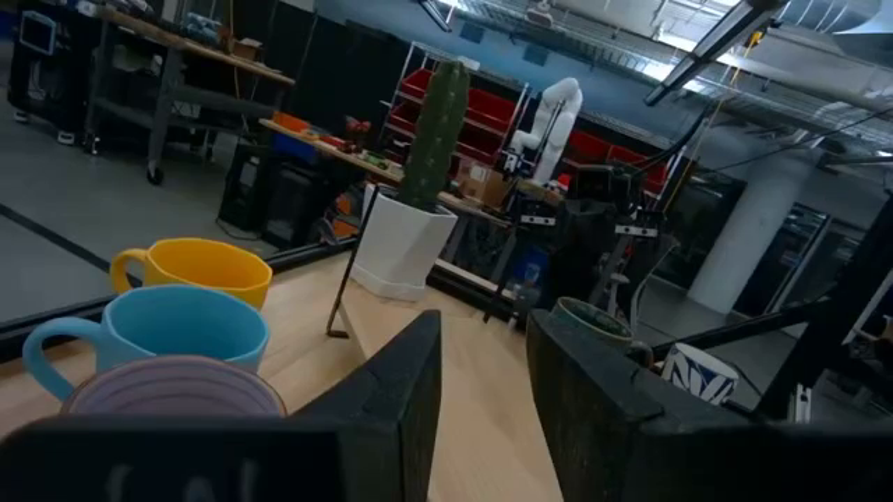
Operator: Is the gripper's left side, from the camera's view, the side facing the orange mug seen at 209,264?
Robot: yes
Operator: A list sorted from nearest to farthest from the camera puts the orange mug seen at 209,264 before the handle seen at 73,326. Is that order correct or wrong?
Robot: wrong
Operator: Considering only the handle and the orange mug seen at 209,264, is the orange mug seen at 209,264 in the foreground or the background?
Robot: the background
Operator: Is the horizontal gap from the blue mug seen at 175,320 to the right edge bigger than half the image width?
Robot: yes
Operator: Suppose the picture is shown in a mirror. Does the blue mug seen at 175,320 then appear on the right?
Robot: yes
